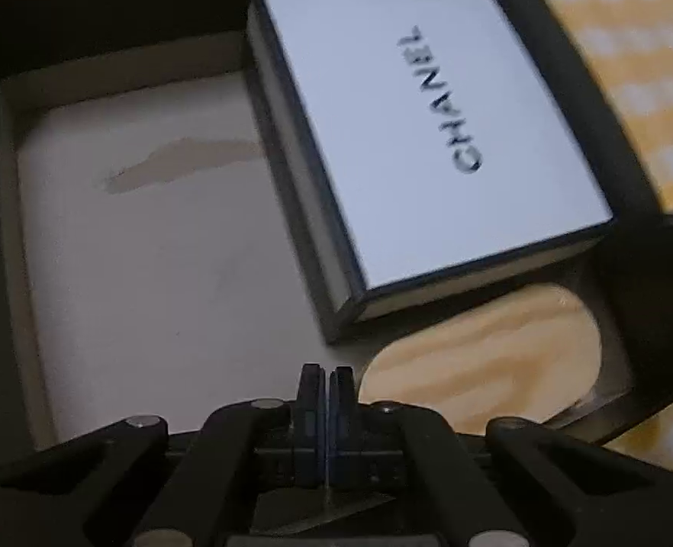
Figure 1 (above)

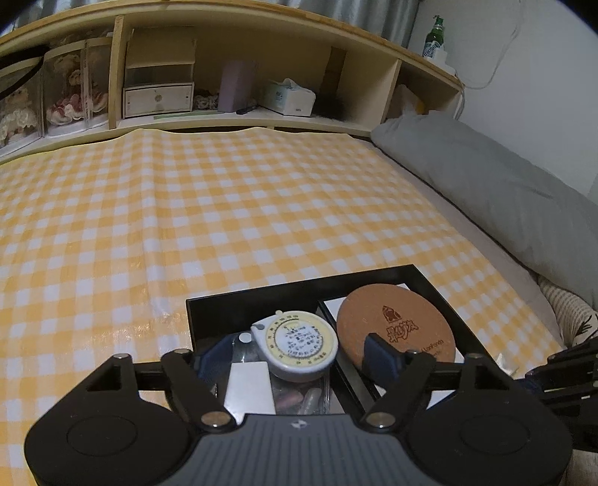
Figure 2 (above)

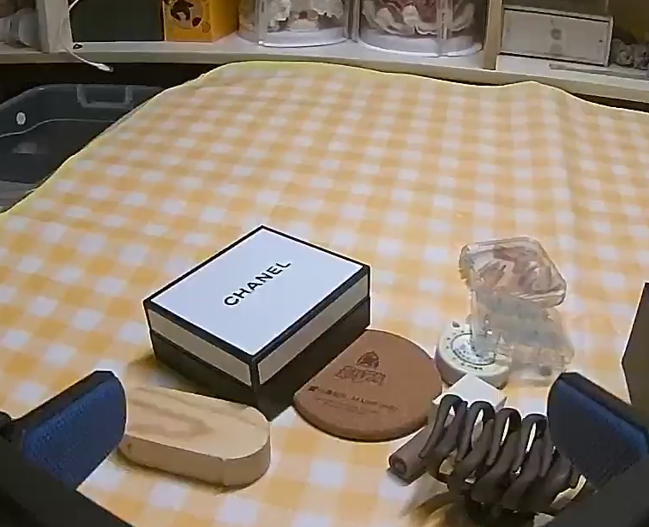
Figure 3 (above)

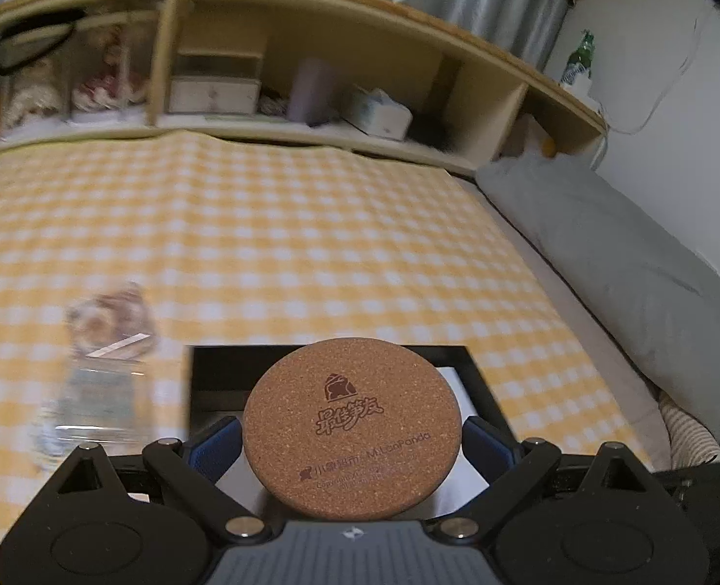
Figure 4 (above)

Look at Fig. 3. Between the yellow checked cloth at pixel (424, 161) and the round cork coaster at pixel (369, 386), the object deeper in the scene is the yellow checked cloth.
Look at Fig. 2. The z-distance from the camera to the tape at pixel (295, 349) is 174 millimetres.
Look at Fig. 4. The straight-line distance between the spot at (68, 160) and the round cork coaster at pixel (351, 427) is 574 millimetres.
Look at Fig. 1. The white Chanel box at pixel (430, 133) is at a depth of 167 millimetres.
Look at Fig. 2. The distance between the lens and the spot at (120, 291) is 225 millimetres.
